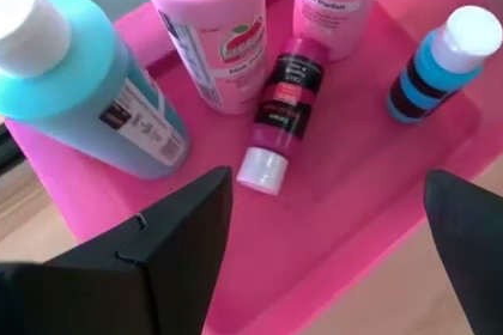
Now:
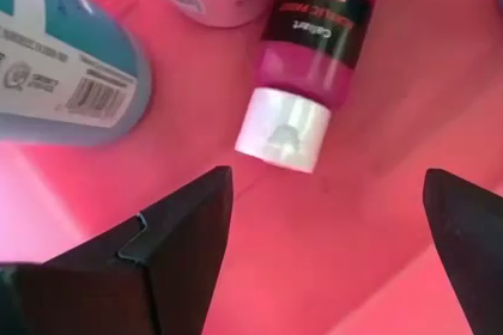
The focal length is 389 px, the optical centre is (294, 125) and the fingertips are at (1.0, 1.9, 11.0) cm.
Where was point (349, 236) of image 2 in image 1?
[299, 235]
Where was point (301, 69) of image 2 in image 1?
[273, 138]
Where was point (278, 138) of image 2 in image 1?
[259, 173]
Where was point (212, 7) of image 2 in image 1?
[227, 104]
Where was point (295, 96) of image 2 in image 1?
[269, 151]
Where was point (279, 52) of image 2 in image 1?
[261, 129]
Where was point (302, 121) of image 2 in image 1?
[273, 165]
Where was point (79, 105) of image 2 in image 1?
[164, 151]
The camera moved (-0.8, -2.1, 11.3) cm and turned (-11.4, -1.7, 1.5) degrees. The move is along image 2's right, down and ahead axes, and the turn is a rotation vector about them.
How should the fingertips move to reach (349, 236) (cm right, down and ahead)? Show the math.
In image 1: (299, 235)
Lens distortion: small
Without the rotation = (299, 235) rotated by (11.4, 1.7, -1.5) degrees = (312, 155)
Shift in y = 155 - 236 = -81 px
Pixels from centre = 155 - 125 = 30 px
Depth = (focal length × move down - pixels from centre × move ahead) / shift = (389 × (-2.1) - 30 × 11.3) / (-81) = (-816.9 - 339) / (-81) = -1155.9 / (-81) = 14.3 cm
Right of the camera = (x - centre x) × depth / focal length = (349 - 294) × 14.3 / 389 = 2.0 cm
Down from the camera = (y - centre y) × depth / focal length = (236 - 125) × 14.3 / 389 = 4.1 cm
From the fingertips = (right, down, depth) - fingertips = (2.0, 4.1, 14.3) - (1.0, 1.9, 11.0) = (1.0, 2.2, 3.3) cm
Would closing now pinch that exact spot? no
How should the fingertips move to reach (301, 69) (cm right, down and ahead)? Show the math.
In image 1: (273, 138)
Lens distortion: small, but there's too little parallax to triangulate reliably
Estimated depth ≈ 11.6 cm
Right of the camera = (x - centre x) × depth / focal length = (301 - 294) × 11.6 / 389 = 0.2 cm
Down from the camera = (y - centre y) × depth / focal length = (69 - 125) × 11.6 / 389 = -1.7 cm
From the fingertips = (right, down, depth) - fingertips = (0.2, -1.7, 11.6) - (1.0, 1.9, 11.0) = (-0.8, -3.6, 0.6) cm
Would closing now pinch that exact spot? no
